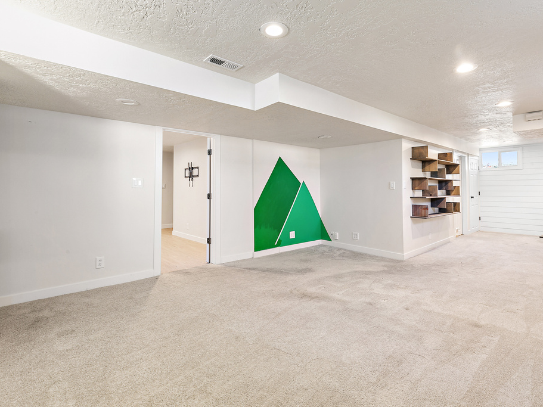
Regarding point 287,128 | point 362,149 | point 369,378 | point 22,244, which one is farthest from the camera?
point 362,149

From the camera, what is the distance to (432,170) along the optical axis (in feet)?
17.7

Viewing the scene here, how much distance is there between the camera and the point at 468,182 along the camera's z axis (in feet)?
24.1

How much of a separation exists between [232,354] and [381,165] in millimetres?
4211

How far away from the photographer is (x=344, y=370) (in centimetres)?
188

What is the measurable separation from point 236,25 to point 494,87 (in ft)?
9.88

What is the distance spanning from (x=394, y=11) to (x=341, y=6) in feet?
1.19

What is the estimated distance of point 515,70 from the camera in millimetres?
2801

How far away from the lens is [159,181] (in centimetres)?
407

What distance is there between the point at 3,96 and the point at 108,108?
0.84m

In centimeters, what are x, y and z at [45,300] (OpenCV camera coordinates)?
(-239, 103, 314)

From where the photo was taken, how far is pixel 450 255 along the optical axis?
514cm

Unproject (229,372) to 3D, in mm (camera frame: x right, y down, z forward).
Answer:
(-270, 1089, 1880)

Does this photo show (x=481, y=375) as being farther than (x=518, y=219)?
No

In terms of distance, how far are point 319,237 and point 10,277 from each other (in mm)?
4880

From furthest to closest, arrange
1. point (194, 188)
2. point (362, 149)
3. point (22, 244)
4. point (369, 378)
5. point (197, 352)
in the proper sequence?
point (194, 188), point (362, 149), point (22, 244), point (197, 352), point (369, 378)

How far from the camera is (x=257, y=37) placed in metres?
2.26

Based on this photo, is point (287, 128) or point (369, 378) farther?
point (287, 128)

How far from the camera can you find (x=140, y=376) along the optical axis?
1851 millimetres

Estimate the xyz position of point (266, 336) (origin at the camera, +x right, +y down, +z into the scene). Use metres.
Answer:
(-0.04, 1.07, 2.34)

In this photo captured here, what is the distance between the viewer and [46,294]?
127 inches

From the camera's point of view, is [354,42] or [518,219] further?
[518,219]

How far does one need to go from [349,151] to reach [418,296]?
3.23m
